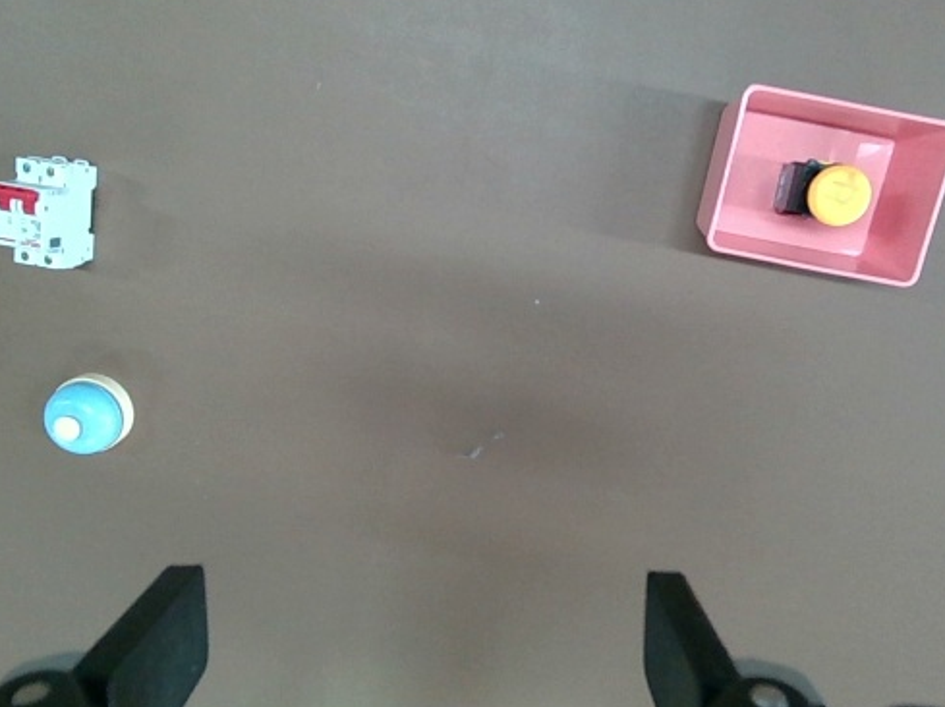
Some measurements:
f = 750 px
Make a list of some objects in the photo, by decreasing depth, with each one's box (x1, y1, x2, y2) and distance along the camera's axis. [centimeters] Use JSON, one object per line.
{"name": "blue and white bottle", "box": [44, 373, 135, 456], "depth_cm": 57.9}
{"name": "yellow push button", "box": [808, 164, 872, 226], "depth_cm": 47.7}

